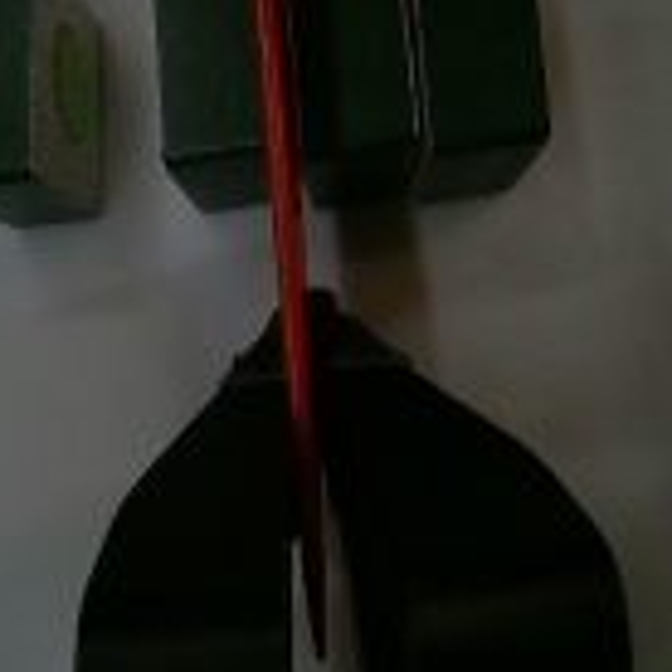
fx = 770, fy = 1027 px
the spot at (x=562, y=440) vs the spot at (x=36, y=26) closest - The spot at (x=36, y=26).
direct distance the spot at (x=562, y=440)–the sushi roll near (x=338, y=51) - 7.4 cm.
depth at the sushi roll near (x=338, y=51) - 12.4 cm.
